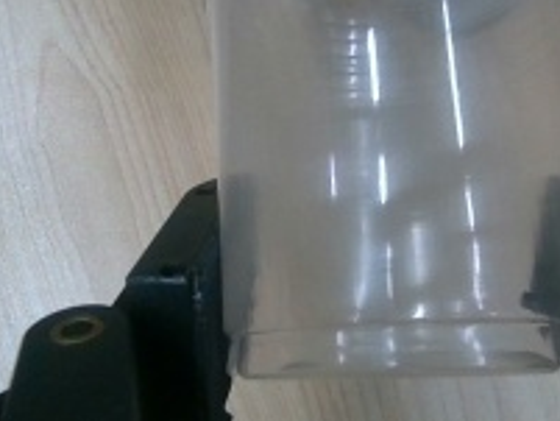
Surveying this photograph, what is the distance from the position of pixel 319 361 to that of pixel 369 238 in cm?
1.5

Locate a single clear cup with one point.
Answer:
[402, 140]

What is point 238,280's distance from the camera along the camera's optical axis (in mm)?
78

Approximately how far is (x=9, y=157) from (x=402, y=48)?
174 mm

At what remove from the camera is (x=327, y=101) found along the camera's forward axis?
72 mm

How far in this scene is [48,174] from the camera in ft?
0.689

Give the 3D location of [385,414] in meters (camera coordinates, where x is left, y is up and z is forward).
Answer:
(-0.038, -0.073, 0.216)

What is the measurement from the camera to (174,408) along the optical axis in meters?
0.076

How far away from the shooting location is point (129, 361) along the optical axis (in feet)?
0.209

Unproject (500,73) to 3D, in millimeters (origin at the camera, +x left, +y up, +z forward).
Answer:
(-26, 16, 70)

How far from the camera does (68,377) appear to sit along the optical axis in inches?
2.44

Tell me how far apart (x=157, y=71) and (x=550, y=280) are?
0.172 m

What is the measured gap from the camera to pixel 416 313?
6.9cm

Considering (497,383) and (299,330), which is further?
(497,383)

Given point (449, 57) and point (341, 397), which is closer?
point (449, 57)

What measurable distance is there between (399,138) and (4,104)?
177 millimetres

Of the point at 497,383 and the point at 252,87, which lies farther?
the point at 497,383

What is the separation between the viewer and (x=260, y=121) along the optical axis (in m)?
0.076
